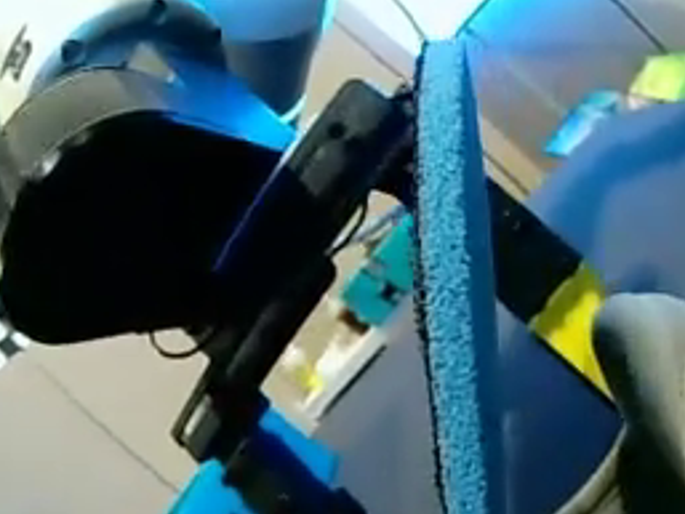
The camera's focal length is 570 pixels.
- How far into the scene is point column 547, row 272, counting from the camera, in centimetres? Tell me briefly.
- About 12.6 centimetres.
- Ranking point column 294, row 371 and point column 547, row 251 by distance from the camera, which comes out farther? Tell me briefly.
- Farther: point column 294, row 371
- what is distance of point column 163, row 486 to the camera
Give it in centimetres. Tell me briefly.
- Approximately 235.8 centimetres.
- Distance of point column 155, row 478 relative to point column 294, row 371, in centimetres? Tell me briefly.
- Roughly 101.8 centimetres in a straight line.
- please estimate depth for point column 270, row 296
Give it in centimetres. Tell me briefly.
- I'd say 16.7 centimetres.
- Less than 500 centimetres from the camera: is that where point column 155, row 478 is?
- Yep.
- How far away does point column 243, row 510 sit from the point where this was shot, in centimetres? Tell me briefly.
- I'd estimate 52.0 centimetres.
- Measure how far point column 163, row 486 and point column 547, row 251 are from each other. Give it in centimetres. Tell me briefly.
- It's about 261.1 centimetres.
